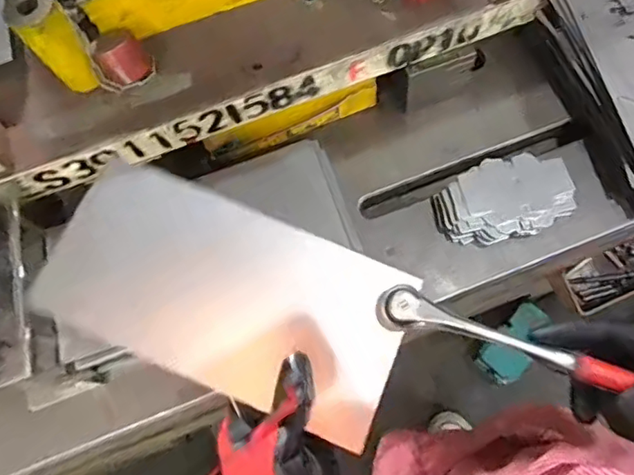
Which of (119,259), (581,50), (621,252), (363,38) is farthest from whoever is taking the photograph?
(621,252)

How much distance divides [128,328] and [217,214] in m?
0.093

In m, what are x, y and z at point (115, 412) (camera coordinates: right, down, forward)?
(-0.273, 0.231, 0.818)

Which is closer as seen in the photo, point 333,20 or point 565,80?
point 333,20

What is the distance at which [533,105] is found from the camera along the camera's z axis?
59.4 centimetres

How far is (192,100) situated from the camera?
19.48 inches

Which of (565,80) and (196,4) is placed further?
(565,80)

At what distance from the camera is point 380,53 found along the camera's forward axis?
492 millimetres

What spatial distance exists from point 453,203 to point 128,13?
14.07 inches

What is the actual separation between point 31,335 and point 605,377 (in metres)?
0.416

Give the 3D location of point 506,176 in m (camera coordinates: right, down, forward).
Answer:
(0.188, -0.062, 0.524)

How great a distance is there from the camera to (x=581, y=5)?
21.85 inches

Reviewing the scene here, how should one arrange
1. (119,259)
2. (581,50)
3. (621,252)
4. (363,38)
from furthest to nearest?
(621,252), (581,50), (363,38), (119,259)

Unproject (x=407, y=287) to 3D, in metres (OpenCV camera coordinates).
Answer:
(0.063, 0.032, 0.383)

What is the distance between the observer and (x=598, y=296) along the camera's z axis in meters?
0.774

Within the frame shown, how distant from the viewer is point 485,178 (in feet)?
1.726

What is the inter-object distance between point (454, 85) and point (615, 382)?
0.359 metres

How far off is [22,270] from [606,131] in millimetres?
561

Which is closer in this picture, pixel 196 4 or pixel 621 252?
pixel 196 4

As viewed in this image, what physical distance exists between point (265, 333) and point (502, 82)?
0.404 meters

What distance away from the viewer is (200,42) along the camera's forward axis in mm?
511

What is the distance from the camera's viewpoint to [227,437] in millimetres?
385

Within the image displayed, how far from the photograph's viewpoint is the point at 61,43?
17.36 inches
